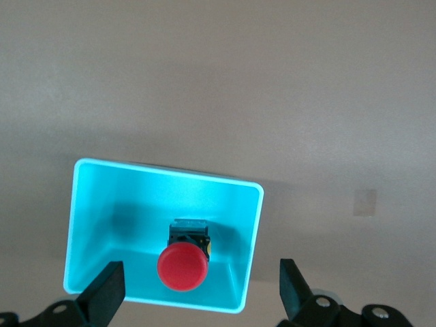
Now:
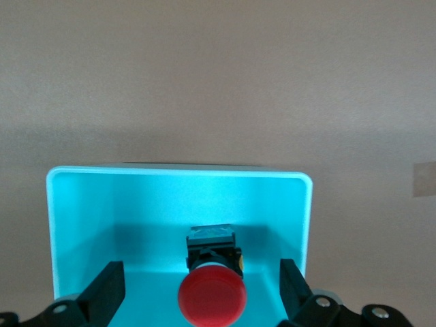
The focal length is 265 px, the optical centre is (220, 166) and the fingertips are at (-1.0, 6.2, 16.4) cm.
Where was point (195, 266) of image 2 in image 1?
[173, 243]
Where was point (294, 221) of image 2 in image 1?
[249, 221]
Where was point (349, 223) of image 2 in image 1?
[301, 231]
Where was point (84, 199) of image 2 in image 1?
[96, 185]
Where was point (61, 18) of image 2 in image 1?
[95, 46]
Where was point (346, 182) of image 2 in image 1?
[301, 197]
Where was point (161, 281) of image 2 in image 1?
[147, 260]
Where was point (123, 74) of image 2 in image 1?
[137, 93]
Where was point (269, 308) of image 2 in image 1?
[228, 289]
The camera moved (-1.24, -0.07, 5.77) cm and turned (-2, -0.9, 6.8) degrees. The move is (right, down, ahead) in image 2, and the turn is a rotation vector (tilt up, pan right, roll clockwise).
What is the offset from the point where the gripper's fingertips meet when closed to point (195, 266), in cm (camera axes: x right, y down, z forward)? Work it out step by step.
Match in image 1: (173, 243)
Lens distortion: small
With the camera's turn undone = (173, 243) rotated by (2, 0.9, -6.8) degrees = (186, 238)
Parallax in y = 238 - 266 = -28 px
Pixels from centre = 238 - 166 = 72 px
Depth = (focal length * move down - pixels from centre * move ahead) / parallax = (265 * (-0.07) - 72 * 5.77) / (-28) = (-18.55 - 415.44) / (-28) = -433.99 / (-28) = 15.5 cm
Right of the camera = (x - centre x) * depth / focal length = (195 - 220) * 15.5 / 265 = -1.5 cm
Down from the camera = (y - centre y) * depth / focal length = (266 - 166) * 15.5 / 265 = 5.8 cm
Offset = (right, down, depth) - fingertips = (-1.5, 5.8, 15.5) - (-1.0, 6.2, 16.4) = (-0.5, -0.4, -0.9) cm
If I closed now, would that point be between the fingertips? yes
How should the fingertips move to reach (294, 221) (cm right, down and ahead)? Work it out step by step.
Match in image 1: (249, 221)
Lens distortion: small
With the camera's turn undone = (249, 221) rotated by (2, 0.9, -6.8) degrees = (259, 208)
Parallax in x = 259 - 294 = -35 px
Pixels from centre = 259 - 220 = 39 px
Depth = (focal length * move right - pixels from centre * move ahead) / parallax = (265 * (-1.24) - 39 * 5.77) / (-35) = (-328.6 - 225.03) / (-35) = -553.63 / (-35) = 15.8 cm
Right of the camera = (x - centre x) * depth / focal length = (294 - 220) * 15.8 / 265 = 4.4 cm
Down from the camera = (y - centre y) * depth / focal length = (221 - 166) * 15.8 / 265 = 3.3 cm
Offset = (right, down, depth) - fingertips = (4.4, 3.3, 15.8) - (-1.0, 6.2, 16.4) = (5.4, -2.9, -0.6) cm
If I closed now, would that point be between the fingertips? no
